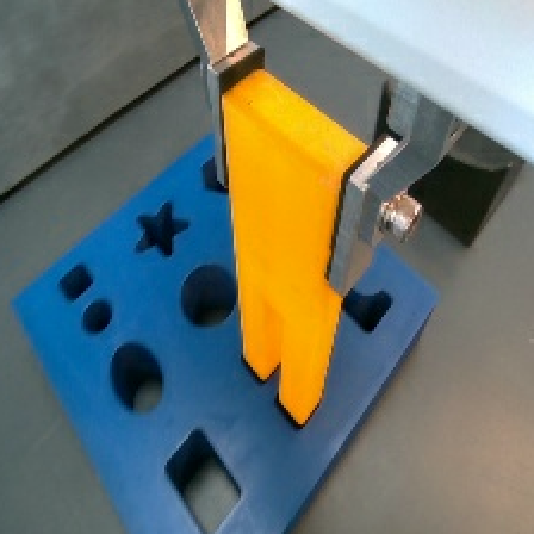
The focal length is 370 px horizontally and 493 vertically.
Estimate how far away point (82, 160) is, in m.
0.414
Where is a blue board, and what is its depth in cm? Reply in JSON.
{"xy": [146, 301], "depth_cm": 27.4}
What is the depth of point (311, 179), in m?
0.117
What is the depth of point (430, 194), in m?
0.349
